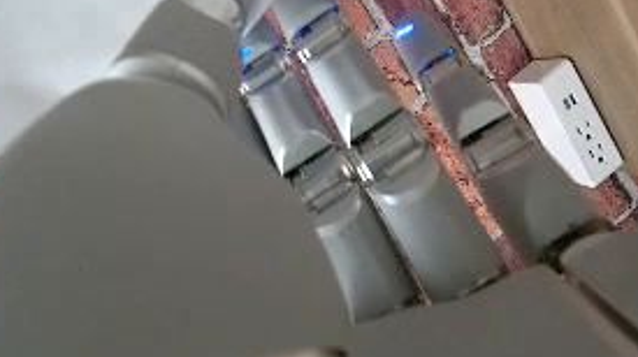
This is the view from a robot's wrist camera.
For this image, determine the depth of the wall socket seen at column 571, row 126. 59.0 cm
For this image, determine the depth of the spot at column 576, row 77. 58.1 cm
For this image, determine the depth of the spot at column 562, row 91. 58.3 cm
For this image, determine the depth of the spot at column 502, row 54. 65.7 cm
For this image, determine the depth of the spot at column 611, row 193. 66.3 cm
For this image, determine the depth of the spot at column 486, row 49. 65.3 cm
